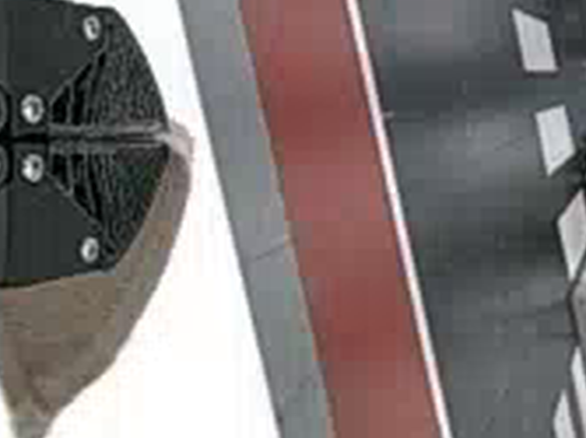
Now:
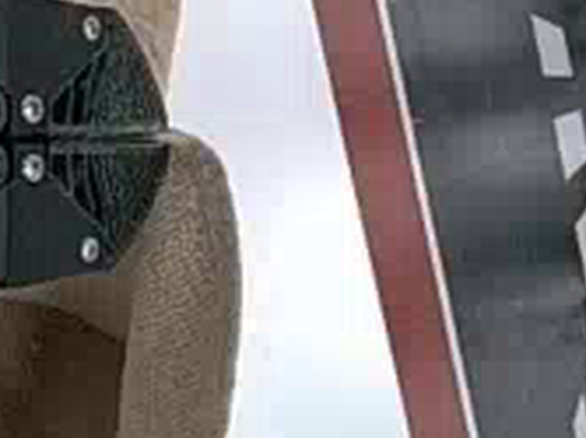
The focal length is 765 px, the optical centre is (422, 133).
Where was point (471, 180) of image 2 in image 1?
[445, 177]
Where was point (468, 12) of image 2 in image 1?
[445, 6]
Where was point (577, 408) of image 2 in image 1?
[557, 404]
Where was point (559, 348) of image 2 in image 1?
[539, 344]
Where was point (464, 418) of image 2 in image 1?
[436, 417]
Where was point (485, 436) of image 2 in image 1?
[459, 434]
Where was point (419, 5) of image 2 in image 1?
out of view
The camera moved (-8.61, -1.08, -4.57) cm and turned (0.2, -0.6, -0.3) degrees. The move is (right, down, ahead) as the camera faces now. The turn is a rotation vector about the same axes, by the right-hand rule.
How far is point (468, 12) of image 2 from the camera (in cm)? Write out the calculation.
In image 1: (445, 6)
Lens distortion: small
With the camera's turn undone = (445, 6) rotated by (-0.2, 0.6, 0.3) degrees = (454, 9)
Shift in x = 454 - 468 = -14 px
Pixels from centre = 454 - 422 = 32 px
Depth = (focal length × move right - pixels from centre × move ahead) / shift = (765 × (-8.61) - 32 × (-4.57)) / (-14) = (-6586.65 - (-146.24)) / (-14) = -6440.41 / (-14) = 460.0 cm
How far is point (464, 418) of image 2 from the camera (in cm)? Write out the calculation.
In image 1: (436, 417)
Lens distortion: small
With the camera's turn undone = (436, 417) rotated by (-0.2, 0.6, 0.3) degrees = (443, 420)
Shift in x = 443 - 464 = -21 px
Pixels from centre = 443 - 422 = 21 px
Depth = (focal length × move right - pixels from centre × move ahead) / shift = (765 × (-8.61) - 21 × (-4.57)) / (-21) = (-6586.65 - (-95.97)) / (-21) = -6490.68 / (-21) = 309.1 cm
